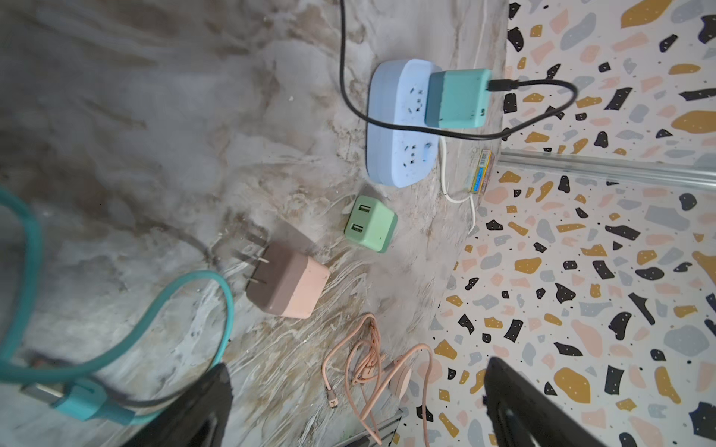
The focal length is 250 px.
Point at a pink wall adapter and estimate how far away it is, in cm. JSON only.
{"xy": [284, 289], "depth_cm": 15.6}
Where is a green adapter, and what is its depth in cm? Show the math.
Position in the image: (369, 230)
Edges: (363, 245), (380, 202)
Size in pixels = √((380 − 363)² + (245 − 202)²) = 46 px
True size ≈ 3.9 cm
Depth = focal length × true size ÷ size in pixels = 250 × 3.9 ÷ 46 = 21.2 cm
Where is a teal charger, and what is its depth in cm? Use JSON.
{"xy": [458, 95], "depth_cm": 20.5}
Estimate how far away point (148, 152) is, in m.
0.107
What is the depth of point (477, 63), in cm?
37.9
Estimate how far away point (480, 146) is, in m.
0.517
